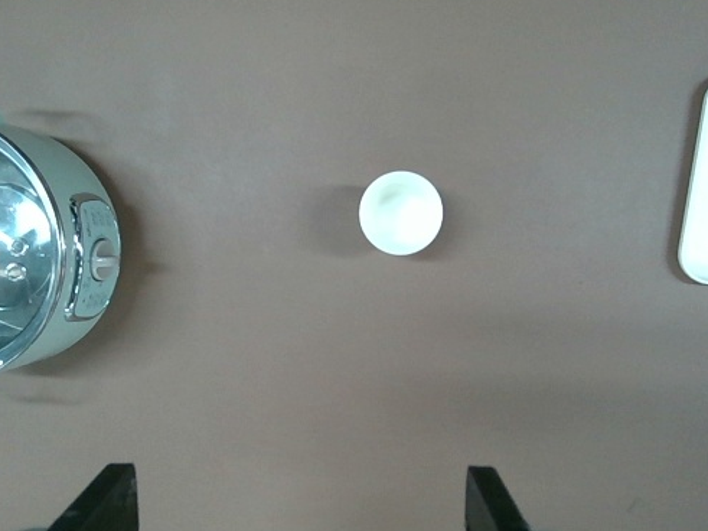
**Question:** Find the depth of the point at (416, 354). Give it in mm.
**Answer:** ~612 mm

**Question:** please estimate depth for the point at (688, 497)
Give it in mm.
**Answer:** ~619 mm

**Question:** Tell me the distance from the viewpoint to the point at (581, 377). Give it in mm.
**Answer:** ~613 mm

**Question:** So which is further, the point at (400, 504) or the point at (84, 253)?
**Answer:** the point at (400, 504)

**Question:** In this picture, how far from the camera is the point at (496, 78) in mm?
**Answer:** ~597 mm

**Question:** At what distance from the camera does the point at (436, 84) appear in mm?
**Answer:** ~598 mm

